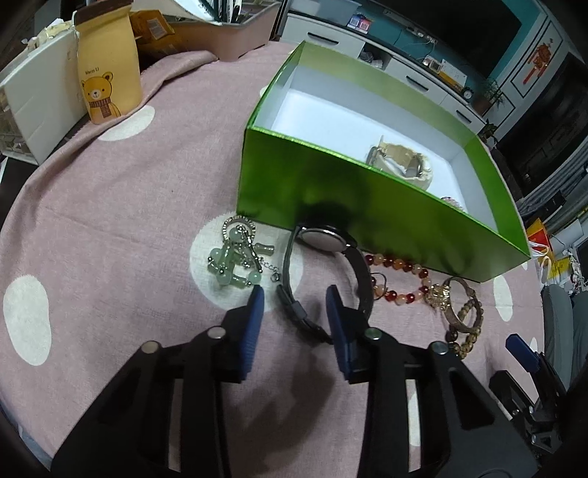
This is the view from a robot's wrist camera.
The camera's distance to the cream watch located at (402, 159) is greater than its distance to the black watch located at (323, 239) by 8.7 centimeters.
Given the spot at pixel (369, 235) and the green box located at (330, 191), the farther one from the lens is the spot at pixel (369, 235).
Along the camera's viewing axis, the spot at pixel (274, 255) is 14.5 centimeters out.
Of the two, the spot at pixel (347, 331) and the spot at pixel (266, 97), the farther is the spot at pixel (266, 97).
